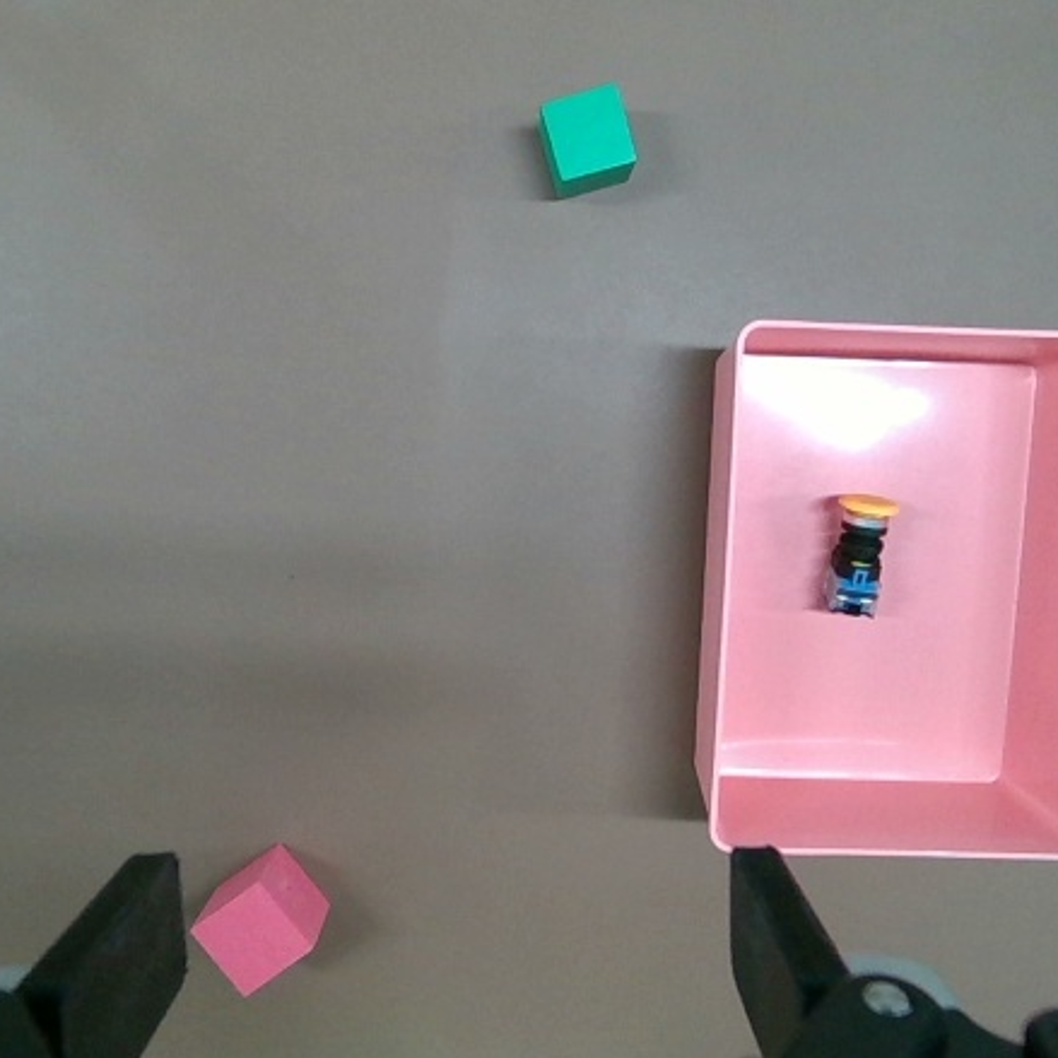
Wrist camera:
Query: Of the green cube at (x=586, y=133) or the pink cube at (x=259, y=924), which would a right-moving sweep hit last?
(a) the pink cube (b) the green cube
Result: (b) the green cube
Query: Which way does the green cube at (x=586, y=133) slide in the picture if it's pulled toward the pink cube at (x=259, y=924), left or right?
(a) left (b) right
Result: (a) left
